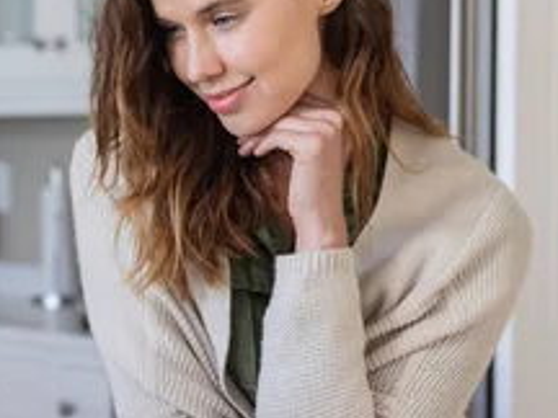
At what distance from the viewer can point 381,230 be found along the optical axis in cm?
193

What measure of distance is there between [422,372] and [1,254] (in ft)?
10.2

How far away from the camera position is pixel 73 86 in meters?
4.24

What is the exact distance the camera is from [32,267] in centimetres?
475

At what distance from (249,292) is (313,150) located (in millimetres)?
198

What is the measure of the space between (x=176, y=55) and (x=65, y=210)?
261 centimetres

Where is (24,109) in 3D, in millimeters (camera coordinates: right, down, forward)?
(-529, -207, 4349)

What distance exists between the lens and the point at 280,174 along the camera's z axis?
202 centimetres

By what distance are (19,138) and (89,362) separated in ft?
3.83

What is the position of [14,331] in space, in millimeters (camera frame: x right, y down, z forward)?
(-503, 233, 3977)

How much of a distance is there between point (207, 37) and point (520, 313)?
1.41 m

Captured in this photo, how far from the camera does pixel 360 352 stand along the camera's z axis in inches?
71.7

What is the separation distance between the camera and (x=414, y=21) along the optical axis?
3134mm

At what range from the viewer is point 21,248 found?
15.8ft

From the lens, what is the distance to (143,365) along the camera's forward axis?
6.23 ft

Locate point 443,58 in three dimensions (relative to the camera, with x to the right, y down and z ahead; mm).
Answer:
(242, -223, 3118)

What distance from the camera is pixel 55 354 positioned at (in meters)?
3.90

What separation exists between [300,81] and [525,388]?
137 centimetres
